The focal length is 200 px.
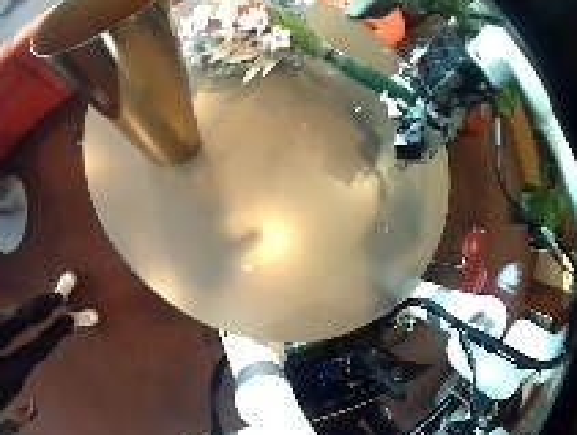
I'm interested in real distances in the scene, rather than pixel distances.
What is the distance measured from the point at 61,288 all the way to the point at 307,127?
138.1 cm

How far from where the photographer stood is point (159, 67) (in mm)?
126

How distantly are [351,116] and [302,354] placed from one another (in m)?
0.555

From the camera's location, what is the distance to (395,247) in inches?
17.72

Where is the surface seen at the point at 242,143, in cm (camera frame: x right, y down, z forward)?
(-7.6, -13.2, 35.0)

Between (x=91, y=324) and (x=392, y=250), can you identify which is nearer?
(x=392, y=250)

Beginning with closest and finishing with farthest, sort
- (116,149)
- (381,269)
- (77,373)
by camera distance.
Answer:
(116,149)
(381,269)
(77,373)

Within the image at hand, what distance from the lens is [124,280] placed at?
86.3 cm

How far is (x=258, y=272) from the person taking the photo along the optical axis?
349mm

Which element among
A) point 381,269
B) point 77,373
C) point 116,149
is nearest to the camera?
point 116,149

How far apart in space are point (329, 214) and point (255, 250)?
154 millimetres

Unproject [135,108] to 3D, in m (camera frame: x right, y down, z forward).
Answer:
(-0.130, -0.108, 0.142)

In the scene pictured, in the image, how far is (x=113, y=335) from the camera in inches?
30.69

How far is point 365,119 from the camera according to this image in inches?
17.26

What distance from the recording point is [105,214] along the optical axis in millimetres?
261

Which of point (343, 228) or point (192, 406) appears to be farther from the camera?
point (192, 406)

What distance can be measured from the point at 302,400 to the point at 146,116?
1.965 ft

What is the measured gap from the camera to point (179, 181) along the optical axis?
311mm

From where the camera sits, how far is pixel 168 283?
0.966 ft

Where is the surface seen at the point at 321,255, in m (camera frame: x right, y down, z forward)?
(0.063, 0.070, 0.389)

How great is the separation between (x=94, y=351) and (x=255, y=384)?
1.356 metres

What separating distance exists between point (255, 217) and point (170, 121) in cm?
20.5

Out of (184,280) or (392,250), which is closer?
(184,280)
